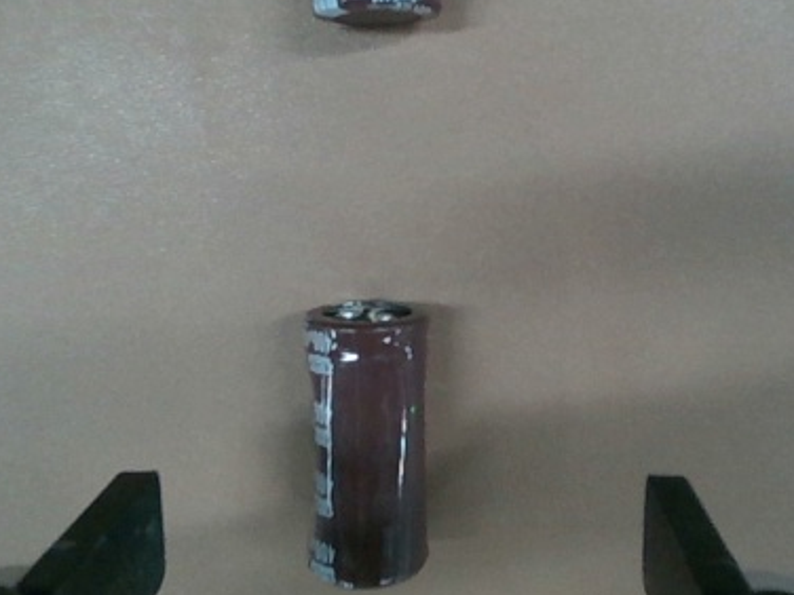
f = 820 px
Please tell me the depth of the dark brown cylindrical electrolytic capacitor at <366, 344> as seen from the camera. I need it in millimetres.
183
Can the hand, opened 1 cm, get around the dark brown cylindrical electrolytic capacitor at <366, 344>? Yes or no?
No
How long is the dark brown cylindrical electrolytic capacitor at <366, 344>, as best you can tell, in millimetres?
65
